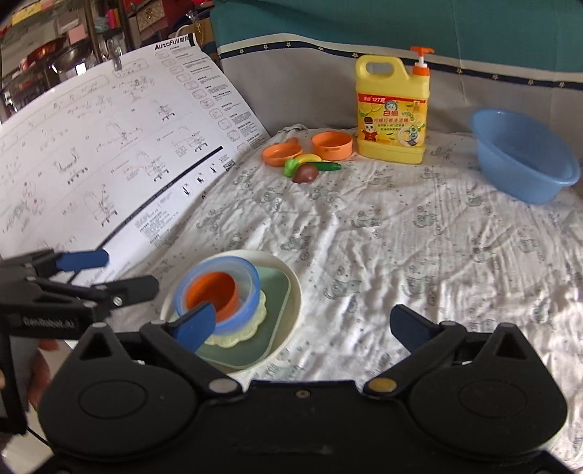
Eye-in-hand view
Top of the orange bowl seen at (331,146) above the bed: 38 mm.
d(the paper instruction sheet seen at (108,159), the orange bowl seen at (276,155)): 391 mm.
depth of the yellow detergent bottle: 462 mm.
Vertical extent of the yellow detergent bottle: 195 mm.
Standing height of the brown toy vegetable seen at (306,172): 25 mm.
